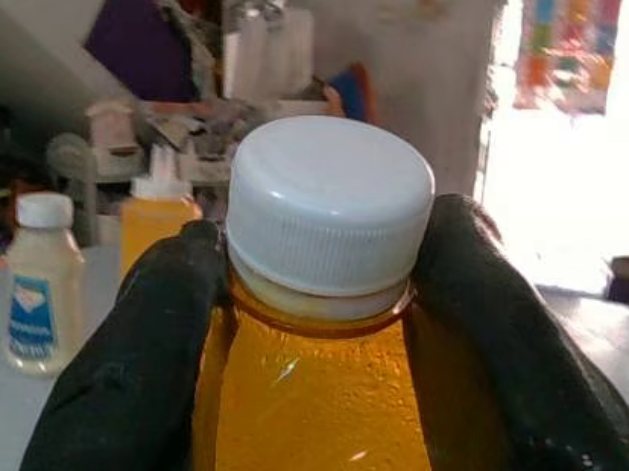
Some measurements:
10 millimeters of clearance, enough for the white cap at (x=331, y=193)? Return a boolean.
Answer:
False
